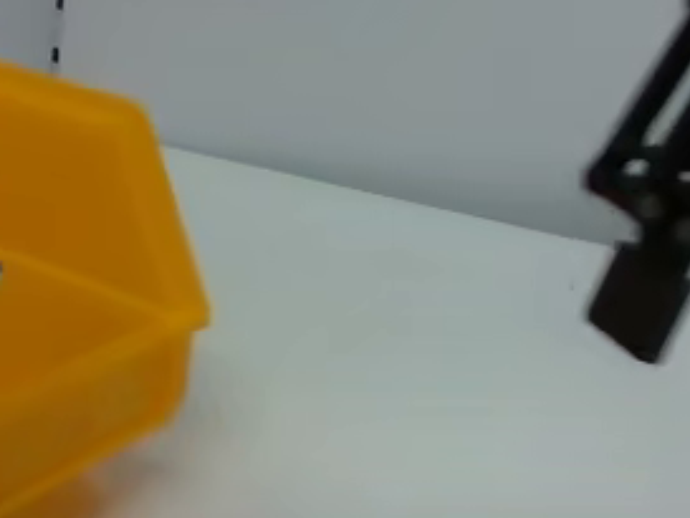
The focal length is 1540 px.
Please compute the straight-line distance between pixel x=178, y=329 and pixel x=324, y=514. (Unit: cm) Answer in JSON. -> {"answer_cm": 8.2}
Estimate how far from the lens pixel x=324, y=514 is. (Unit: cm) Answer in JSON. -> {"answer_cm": 50.0}
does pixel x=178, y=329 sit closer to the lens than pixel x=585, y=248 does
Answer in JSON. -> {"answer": true}
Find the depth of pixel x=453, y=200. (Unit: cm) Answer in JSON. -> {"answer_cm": 83.4}
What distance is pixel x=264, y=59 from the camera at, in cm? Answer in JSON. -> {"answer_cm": 83.2}
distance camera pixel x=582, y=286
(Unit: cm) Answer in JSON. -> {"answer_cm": 74.0}
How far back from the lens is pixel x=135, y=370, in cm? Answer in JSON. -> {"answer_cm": 45.4}
